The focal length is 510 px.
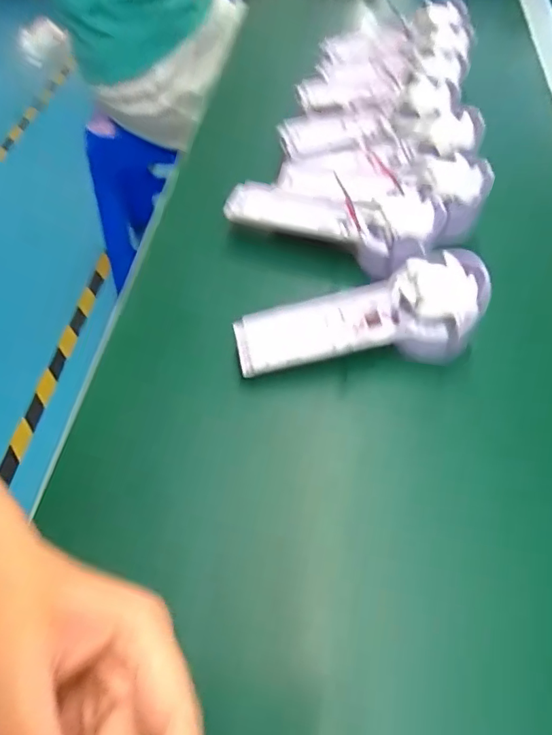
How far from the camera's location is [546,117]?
22.46 inches

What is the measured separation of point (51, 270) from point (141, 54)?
36.17 inches

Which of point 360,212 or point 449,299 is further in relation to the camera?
point 360,212

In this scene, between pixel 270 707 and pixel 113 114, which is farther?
pixel 113 114

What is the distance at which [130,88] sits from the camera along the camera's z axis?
0.915m

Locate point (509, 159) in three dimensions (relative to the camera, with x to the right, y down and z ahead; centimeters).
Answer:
(29.6, -26.4, 64.7)

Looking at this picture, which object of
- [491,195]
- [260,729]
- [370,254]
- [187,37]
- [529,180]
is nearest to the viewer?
[370,254]

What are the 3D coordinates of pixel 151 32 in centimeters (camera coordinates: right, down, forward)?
(-21.0, -56.7, 86.4)

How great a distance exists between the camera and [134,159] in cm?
112.2

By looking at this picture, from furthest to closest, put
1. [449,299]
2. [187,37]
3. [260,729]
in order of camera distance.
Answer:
[187,37]
[260,729]
[449,299]

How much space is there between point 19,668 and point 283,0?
100.1 centimetres

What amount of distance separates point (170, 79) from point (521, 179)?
65.7 cm

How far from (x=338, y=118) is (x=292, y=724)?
0.582 metres

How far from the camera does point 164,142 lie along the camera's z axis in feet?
3.388

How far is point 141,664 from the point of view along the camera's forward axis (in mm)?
196

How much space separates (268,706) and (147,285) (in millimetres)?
445

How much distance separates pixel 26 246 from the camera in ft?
5.361

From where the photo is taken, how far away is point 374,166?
0.468 metres

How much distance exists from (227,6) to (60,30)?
1.641 meters

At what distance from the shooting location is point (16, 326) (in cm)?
163.4

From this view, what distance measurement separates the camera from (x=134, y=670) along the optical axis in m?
0.196

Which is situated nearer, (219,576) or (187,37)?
(219,576)

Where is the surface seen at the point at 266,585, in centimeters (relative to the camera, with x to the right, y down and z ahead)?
(-1.0, 21.8, 51.1)
